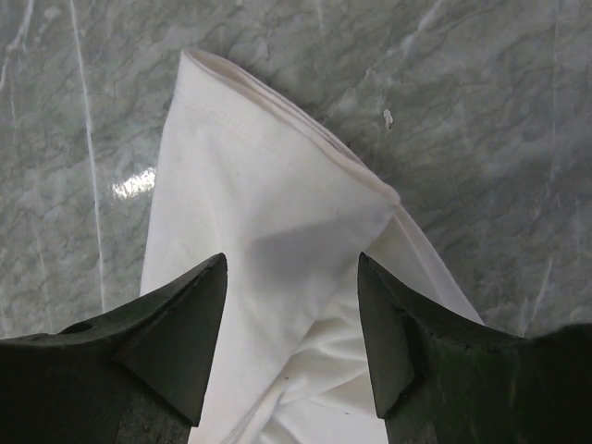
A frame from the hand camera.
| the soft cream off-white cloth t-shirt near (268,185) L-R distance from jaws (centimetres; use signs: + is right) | -1 |
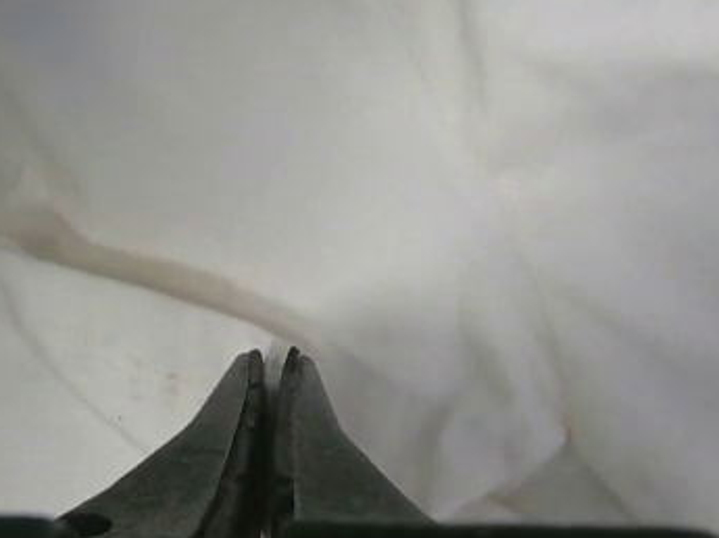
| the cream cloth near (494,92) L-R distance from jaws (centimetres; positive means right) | +4 |
